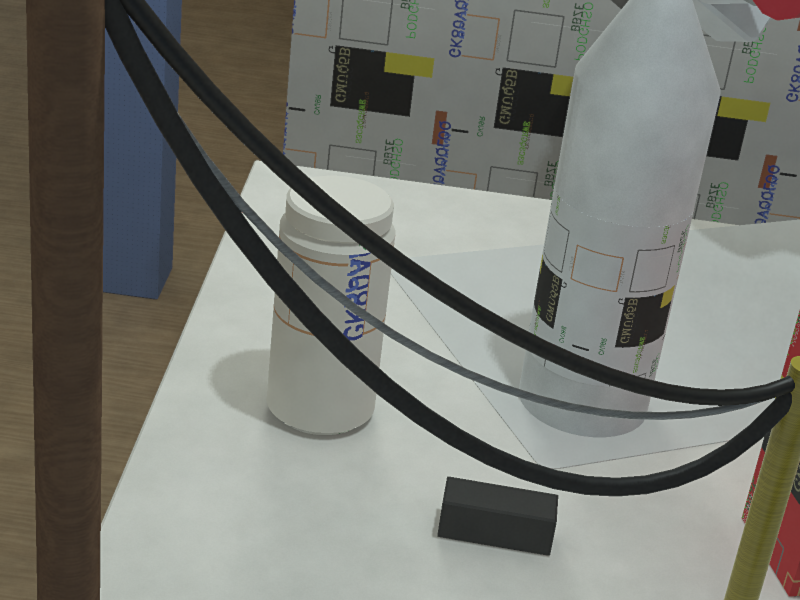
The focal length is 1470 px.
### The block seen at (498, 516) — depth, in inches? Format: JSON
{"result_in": 33.2}

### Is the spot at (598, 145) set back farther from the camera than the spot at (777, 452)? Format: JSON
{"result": true}

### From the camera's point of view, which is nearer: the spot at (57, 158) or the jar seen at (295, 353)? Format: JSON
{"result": "spot at (57, 158)"}

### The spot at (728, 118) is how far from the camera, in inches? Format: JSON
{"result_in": 59.7}

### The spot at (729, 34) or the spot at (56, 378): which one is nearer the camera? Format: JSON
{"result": "spot at (56, 378)"}

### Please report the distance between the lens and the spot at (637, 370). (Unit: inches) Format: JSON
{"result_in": 37.2}

